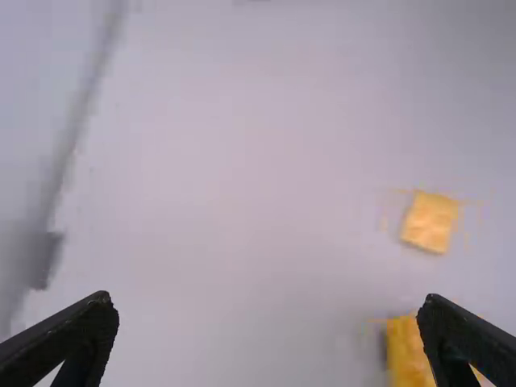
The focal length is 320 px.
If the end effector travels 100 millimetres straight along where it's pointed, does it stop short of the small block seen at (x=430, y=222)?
yes
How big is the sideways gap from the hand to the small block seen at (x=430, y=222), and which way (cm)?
It's 13.1 centimetres right.
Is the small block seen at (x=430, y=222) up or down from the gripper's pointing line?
It's down.
